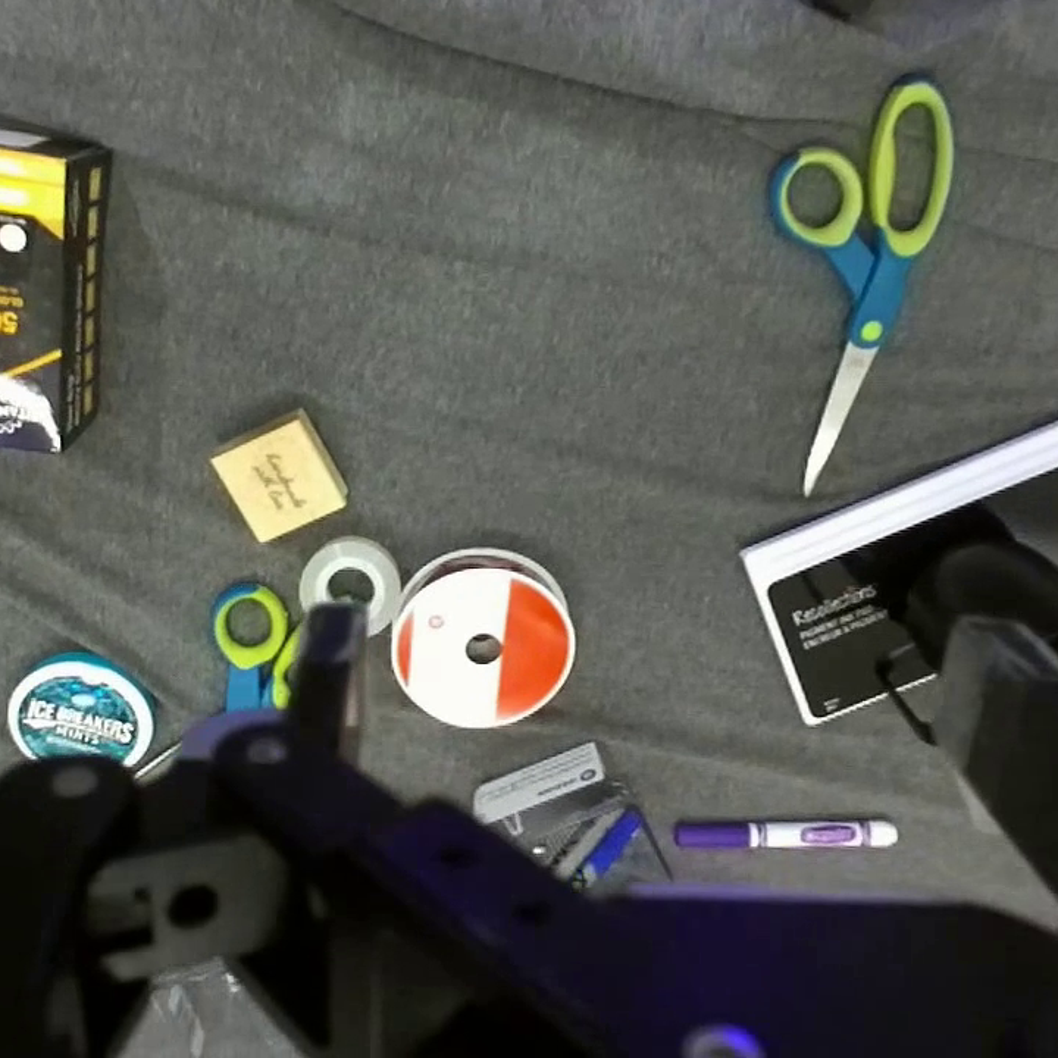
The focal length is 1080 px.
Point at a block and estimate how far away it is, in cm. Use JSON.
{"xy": [282, 476], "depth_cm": 53.0}
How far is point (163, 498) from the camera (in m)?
0.560
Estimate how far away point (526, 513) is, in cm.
57.4
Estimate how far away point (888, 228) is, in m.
0.509
